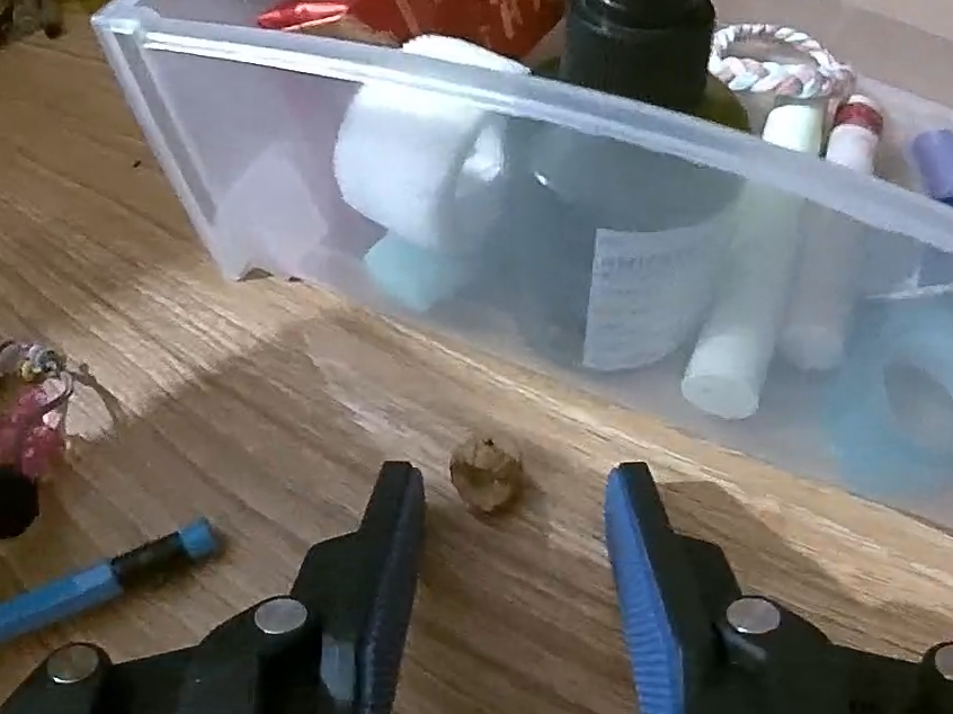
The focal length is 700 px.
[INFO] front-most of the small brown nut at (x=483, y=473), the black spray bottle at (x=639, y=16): the black spray bottle
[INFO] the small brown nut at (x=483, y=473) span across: 14 mm
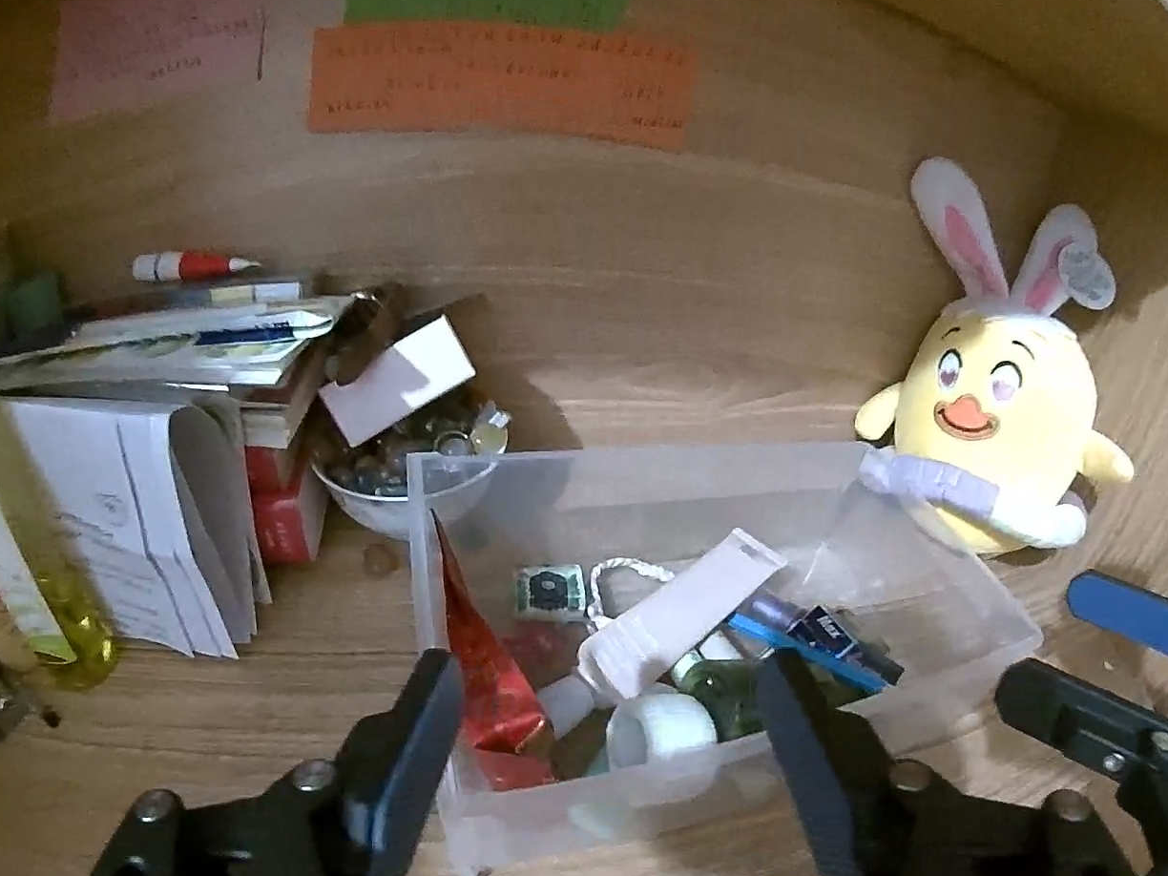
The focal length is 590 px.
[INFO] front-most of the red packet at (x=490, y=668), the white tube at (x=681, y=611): the red packet
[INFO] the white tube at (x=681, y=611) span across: 32 mm
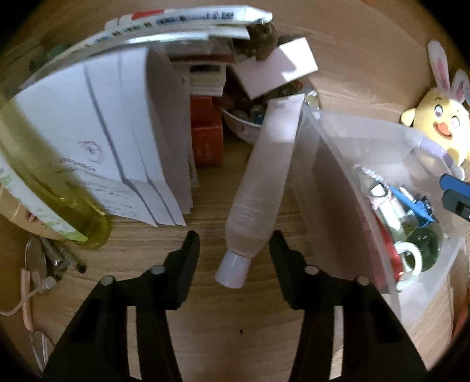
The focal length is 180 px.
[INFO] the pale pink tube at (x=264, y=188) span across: 27 mm
